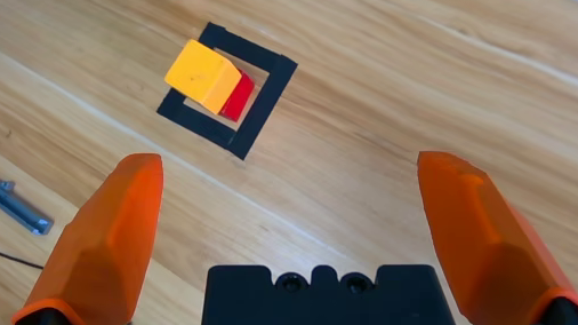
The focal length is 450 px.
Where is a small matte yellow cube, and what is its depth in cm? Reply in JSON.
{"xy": [200, 73], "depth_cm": 34.6}
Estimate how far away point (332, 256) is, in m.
0.377
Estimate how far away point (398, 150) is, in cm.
38.2
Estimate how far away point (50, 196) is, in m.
0.440
